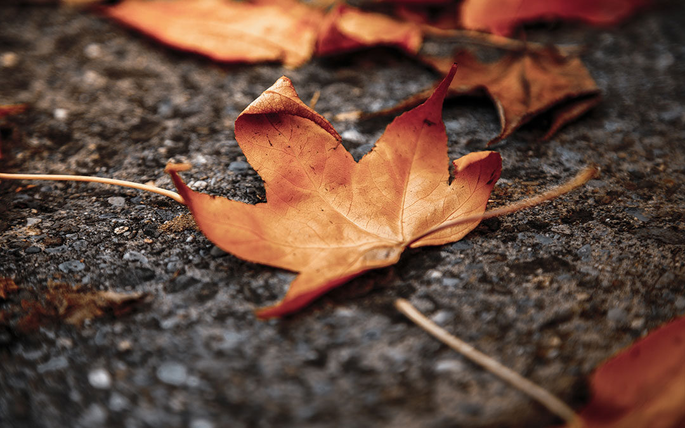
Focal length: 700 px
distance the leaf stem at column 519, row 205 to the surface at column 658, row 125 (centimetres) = 7
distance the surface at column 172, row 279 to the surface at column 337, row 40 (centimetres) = 12
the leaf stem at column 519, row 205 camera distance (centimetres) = 19
